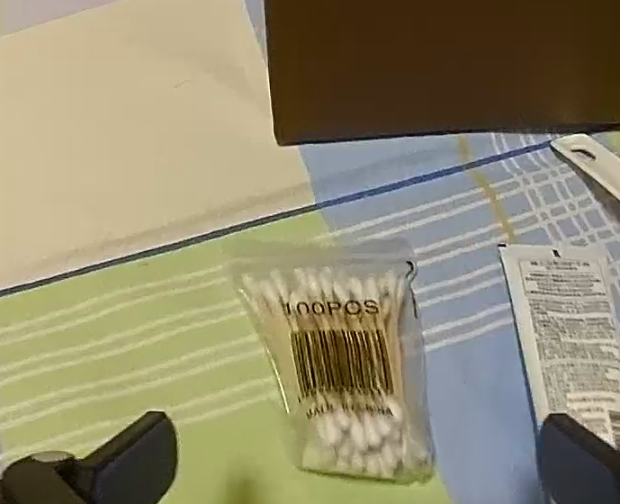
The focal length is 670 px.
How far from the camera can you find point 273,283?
0.234 metres

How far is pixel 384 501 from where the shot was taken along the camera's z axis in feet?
0.639

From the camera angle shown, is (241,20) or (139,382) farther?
(241,20)

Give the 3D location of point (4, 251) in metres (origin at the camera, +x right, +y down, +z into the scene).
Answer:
(-0.119, -0.001, 0.242)

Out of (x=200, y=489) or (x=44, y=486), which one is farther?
(x=200, y=489)

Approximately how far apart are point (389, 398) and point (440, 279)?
0.055 meters

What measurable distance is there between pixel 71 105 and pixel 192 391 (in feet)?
0.483

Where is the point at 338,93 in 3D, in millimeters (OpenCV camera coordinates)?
(11, -61, 254)

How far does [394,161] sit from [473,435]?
0.378ft

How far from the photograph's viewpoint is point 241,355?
0.222 meters

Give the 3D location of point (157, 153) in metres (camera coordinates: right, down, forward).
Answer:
(-0.062, -0.040, 0.269)

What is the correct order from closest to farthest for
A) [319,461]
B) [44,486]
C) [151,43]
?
[44,486]
[319,461]
[151,43]

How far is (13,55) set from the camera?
304 mm

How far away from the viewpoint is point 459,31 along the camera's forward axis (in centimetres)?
23.0

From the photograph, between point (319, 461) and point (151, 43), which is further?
point (151, 43)

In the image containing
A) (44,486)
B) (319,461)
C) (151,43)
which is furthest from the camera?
(151,43)

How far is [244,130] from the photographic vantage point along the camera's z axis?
27.6 cm

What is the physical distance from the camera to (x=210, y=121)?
27.8cm

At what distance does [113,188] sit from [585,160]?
0.195 meters

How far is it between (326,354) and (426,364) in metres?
0.035

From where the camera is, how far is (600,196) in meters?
0.263

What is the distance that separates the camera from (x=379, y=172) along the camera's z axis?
0.266 meters

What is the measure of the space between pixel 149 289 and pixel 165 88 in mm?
101
